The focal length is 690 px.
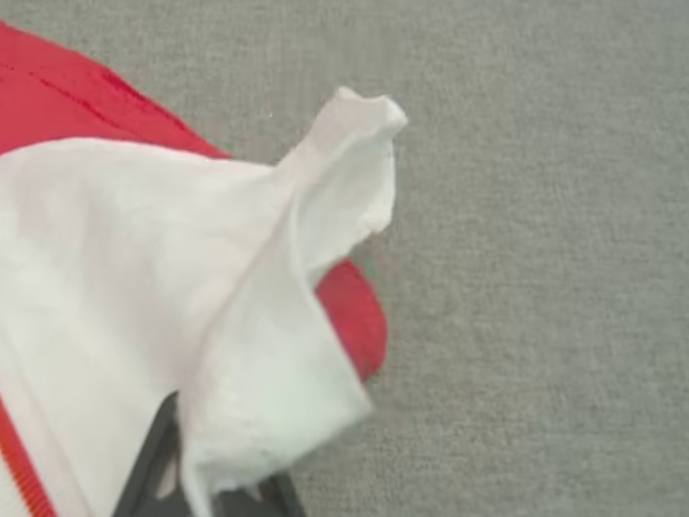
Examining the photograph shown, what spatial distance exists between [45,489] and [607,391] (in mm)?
137

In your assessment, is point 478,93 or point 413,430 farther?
point 478,93

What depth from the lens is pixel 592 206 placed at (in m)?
0.221

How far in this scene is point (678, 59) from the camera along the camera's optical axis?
0.276 m

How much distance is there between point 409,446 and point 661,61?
179 mm

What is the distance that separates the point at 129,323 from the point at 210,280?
0.067ft

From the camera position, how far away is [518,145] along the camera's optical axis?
0.230 metres

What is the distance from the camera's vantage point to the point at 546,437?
0.564 feet

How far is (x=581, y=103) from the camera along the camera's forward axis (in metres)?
0.248

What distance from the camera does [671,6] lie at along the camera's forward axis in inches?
11.73

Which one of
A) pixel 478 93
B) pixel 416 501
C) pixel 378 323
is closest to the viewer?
pixel 416 501

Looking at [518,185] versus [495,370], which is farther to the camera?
[518,185]

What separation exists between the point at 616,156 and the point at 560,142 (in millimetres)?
17

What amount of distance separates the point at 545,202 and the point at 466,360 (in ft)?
0.203

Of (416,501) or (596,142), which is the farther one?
(596,142)

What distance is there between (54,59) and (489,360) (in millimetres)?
153

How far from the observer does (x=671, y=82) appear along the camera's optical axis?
265 mm

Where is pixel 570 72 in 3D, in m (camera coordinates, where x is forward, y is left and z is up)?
(0.257, -0.072, 0.060)

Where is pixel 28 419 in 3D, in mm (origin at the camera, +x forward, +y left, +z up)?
(129, 64, -33)

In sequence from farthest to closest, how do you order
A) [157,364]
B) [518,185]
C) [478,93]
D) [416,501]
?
[478,93] → [518,185] → [416,501] → [157,364]

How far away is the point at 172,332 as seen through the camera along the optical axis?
0.435ft

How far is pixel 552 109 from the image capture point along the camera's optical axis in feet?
0.798

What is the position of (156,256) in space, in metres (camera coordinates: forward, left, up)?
(0.141, 0.039, 0.001)
